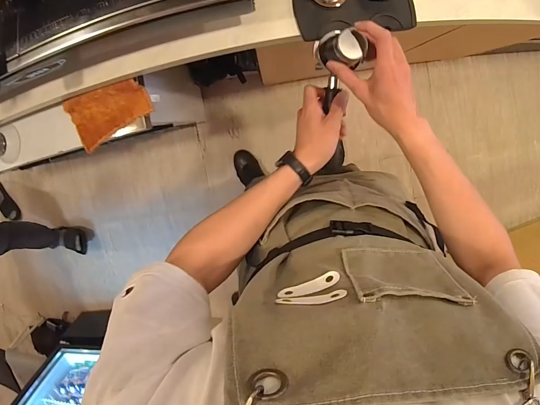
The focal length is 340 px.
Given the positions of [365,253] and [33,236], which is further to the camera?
[33,236]

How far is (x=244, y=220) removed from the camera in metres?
0.453

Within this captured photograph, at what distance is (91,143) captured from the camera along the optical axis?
1.990 feet

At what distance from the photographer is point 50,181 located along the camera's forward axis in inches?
58.72

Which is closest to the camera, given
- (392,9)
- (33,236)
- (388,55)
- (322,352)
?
(322,352)

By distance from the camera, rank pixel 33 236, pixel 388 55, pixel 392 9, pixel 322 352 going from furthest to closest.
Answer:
pixel 33 236 → pixel 392 9 → pixel 388 55 → pixel 322 352

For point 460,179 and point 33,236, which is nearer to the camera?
point 460,179

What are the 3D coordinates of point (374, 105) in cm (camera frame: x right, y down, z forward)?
(13.7, -12.6, 41.3)

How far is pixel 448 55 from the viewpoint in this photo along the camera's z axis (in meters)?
1.304

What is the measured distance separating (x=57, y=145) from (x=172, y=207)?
35.49 inches

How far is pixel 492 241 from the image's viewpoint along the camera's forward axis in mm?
368

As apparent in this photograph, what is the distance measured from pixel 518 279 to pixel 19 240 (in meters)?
1.743

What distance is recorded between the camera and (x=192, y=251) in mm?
436

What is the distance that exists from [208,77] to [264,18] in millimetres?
756

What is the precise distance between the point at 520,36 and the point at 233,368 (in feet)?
6.114

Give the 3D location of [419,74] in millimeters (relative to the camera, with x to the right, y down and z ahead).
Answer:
(678, -572, 1341)

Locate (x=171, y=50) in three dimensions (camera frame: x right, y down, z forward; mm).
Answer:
(-167, -245, 497)

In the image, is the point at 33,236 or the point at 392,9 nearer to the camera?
the point at 392,9

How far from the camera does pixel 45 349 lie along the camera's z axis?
152.7 cm

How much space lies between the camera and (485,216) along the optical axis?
0.375 metres

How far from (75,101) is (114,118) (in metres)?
0.092

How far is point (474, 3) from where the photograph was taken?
0.461m

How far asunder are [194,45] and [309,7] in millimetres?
199
